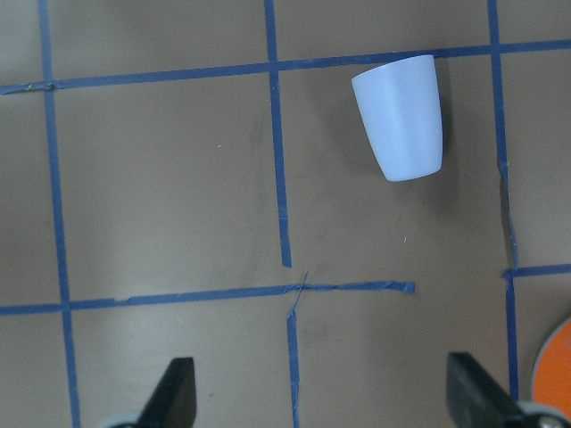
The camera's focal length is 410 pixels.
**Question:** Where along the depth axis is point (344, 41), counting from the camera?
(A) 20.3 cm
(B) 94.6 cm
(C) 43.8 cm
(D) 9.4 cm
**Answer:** (C) 43.8 cm

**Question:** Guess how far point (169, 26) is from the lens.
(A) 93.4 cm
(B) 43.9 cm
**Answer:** (B) 43.9 cm

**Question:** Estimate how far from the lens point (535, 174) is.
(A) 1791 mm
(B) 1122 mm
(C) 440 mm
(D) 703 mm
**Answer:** (C) 440 mm

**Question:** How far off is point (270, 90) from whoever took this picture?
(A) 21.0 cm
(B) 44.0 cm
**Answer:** (B) 44.0 cm

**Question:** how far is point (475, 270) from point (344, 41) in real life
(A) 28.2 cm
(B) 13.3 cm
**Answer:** (A) 28.2 cm

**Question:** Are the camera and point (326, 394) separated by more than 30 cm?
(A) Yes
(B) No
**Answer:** (A) Yes

